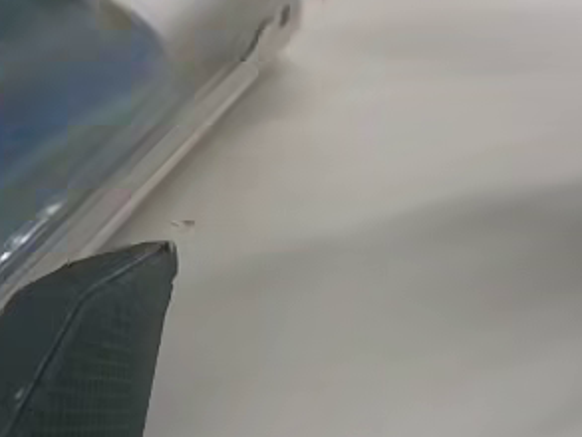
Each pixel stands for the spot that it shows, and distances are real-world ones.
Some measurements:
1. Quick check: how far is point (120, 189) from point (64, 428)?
around 0.260 m
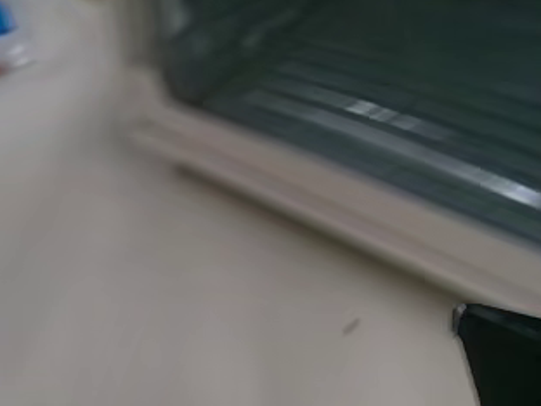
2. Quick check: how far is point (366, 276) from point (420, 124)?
around 0.076 m
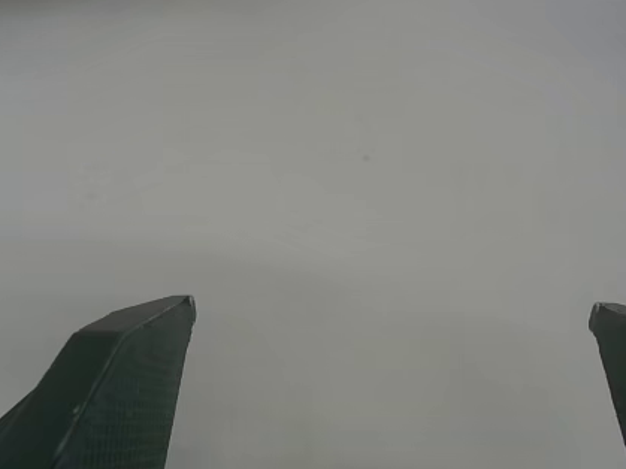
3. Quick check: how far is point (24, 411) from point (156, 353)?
around 0.022 m
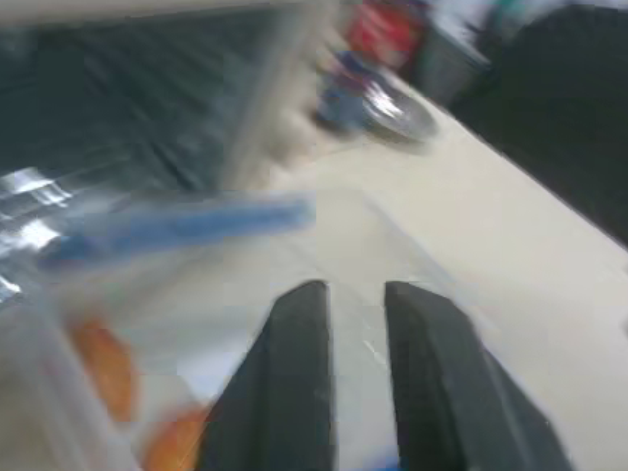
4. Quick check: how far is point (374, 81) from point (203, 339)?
around 0.500 m
